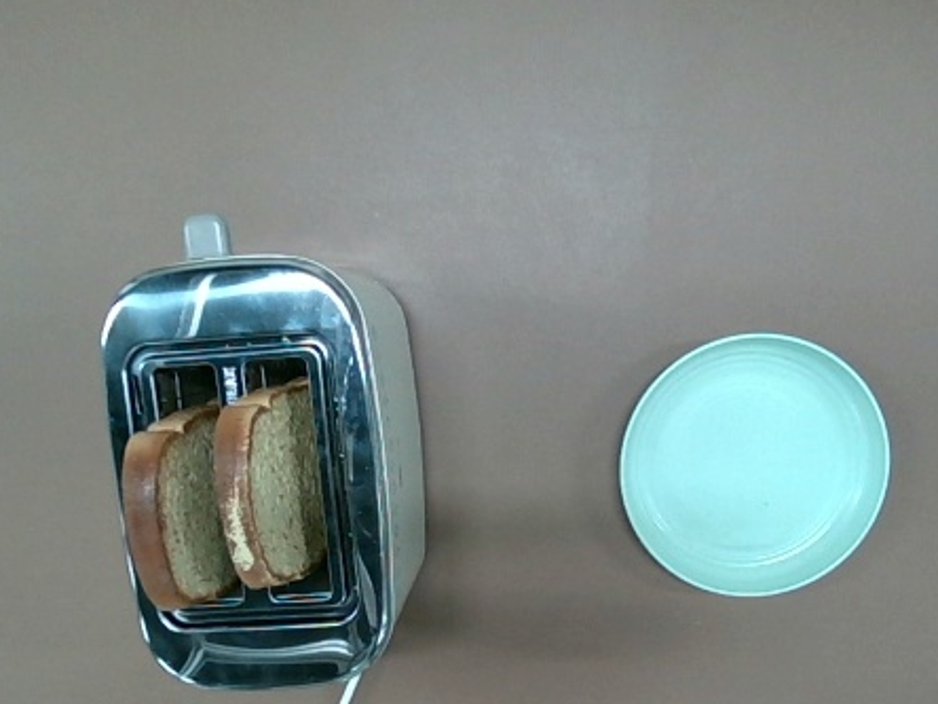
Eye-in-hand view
> From this vantage point, how far off is the toaster? Tell me briefly.
Somewhere near 17.4 inches.
> Kindly provide the distance between the toaster located at (210, 328) and the plate located at (755, 451). Tell me briefly.
Straight line: 15.7 inches.
> i need the depth for the plate located at (755, 451)
Tell me briefly.
About 24.3 inches.
> Width of the plate located at (755, 451) please. Tell me briefly.
roughly 7.7 inches
